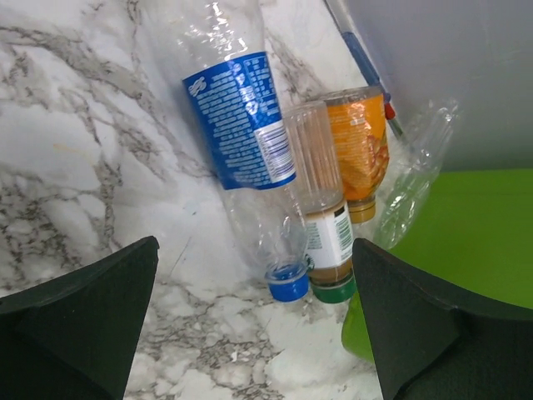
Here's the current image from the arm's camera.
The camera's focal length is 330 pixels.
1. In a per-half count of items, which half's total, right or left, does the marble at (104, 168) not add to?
right
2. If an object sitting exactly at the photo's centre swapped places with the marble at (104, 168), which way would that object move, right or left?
left
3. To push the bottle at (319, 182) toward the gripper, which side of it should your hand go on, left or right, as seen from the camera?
right
